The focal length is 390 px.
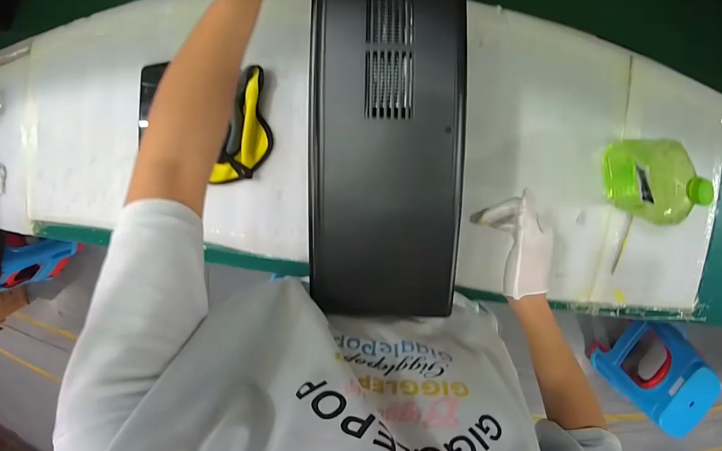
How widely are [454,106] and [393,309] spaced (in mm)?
188

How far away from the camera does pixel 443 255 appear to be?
338 mm

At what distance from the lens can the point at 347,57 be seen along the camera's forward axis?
0.309 metres

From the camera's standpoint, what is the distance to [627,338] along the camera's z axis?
44.26 inches

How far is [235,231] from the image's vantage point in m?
0.550

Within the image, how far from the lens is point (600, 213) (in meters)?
0.505

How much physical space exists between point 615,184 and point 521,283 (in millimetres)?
256

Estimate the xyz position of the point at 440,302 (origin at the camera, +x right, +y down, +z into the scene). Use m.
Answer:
(0.073, 0.070, 0.346)

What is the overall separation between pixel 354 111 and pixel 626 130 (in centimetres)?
43.7

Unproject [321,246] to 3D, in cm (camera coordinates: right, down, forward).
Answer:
(-3.6, 1.8, 34.7)

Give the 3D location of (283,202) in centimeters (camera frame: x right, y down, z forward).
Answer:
(-10.9, -3.2, 53.8)

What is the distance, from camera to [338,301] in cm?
35.0

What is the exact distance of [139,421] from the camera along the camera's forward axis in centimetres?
15.2

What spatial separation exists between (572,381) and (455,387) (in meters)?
0.161

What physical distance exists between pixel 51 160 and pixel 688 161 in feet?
3.356

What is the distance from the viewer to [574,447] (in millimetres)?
259

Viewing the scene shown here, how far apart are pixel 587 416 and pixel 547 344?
90 millimetres

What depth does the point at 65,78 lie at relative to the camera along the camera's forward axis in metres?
0.532
